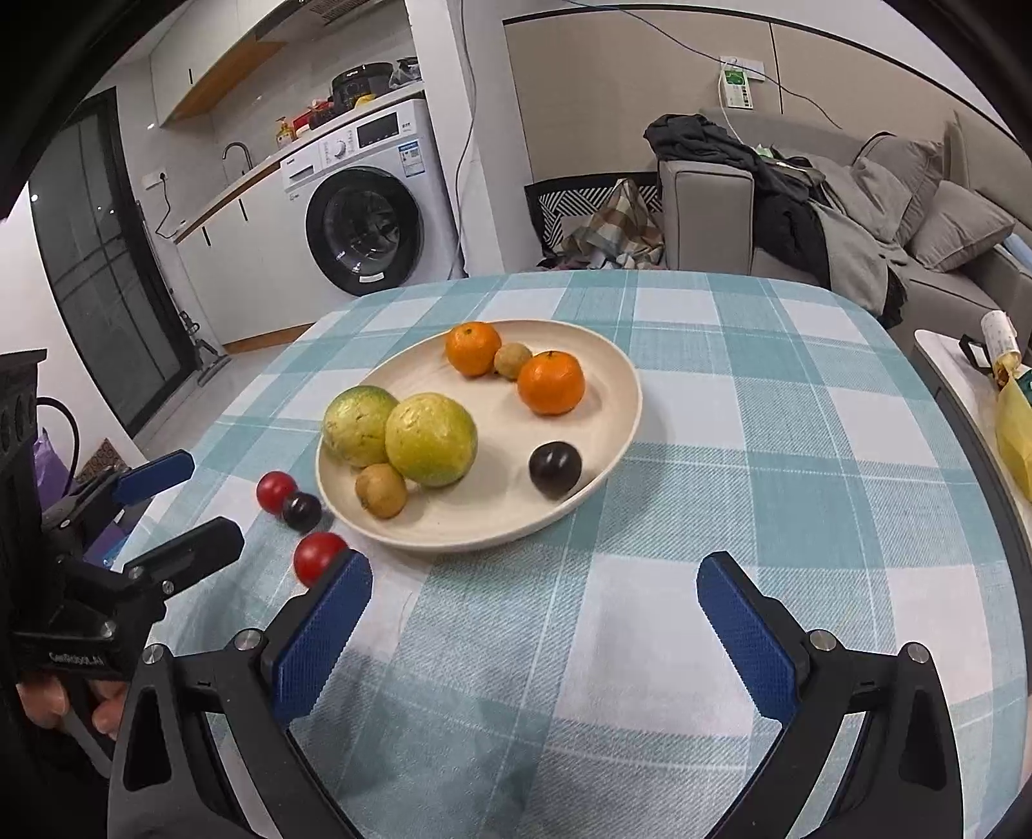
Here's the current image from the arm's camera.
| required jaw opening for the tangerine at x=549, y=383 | 39mm. |
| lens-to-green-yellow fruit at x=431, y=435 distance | 181mm. |
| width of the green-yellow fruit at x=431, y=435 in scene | 47mm. |
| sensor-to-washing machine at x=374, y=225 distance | 1293mm. |
